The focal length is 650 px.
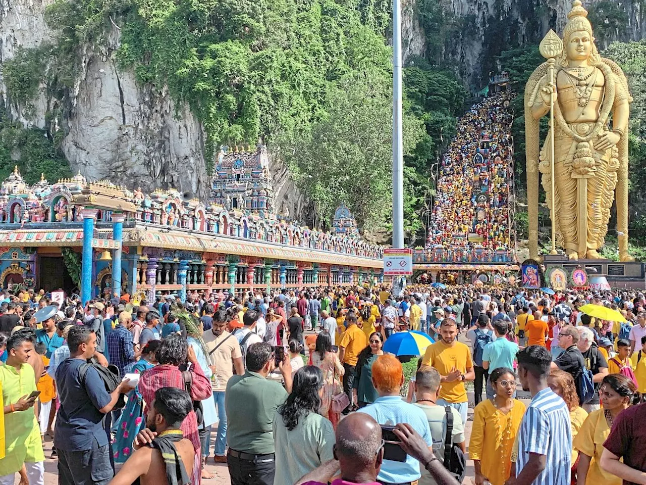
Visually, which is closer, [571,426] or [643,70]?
[571,426]

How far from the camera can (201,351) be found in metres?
5.43

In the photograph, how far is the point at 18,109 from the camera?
136ft

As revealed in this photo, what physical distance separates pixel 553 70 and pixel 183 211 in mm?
19255

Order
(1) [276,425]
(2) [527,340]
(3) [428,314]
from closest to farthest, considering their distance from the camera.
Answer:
(1) [276,425]
(2) [527,340]
(3) [428,314]

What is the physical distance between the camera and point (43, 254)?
1877 cm

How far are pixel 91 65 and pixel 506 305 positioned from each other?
3138 centimetres

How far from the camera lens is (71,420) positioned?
3.94 metres

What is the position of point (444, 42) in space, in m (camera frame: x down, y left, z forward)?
(-16.80, -10.26, 54.66)

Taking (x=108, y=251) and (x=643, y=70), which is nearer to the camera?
(x=108, y=251)

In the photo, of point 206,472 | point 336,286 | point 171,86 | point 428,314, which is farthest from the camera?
point 171,86

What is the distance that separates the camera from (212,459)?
623 centimetres

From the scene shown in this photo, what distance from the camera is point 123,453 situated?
4090 millimetres

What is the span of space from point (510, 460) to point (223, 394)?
2825 mm

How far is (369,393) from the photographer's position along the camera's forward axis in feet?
19.2

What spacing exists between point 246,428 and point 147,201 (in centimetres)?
1495

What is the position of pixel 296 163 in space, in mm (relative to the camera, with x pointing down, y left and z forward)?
(-4237, 1421, 34844)

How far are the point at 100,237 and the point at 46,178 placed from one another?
23.0m

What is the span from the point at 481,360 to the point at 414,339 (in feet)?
5.59

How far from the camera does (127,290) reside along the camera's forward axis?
16.9 meters

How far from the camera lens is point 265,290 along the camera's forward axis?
2192 centimetres

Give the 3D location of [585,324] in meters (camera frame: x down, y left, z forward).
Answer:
(1.05, -3.36, 8.30)

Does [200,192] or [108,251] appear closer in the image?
[108,251]
